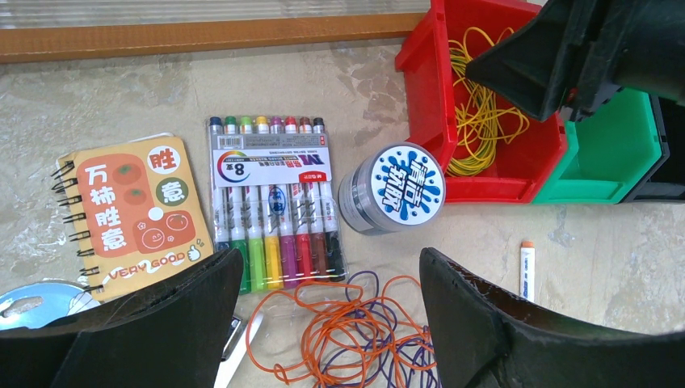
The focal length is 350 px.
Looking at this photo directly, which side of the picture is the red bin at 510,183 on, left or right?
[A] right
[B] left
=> [A]
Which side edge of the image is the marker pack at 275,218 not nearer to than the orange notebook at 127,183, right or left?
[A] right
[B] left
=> [B]
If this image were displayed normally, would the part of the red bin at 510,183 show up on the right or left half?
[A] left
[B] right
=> [B]
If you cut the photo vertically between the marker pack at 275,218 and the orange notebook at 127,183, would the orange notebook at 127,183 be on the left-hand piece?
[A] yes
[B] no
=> [A]
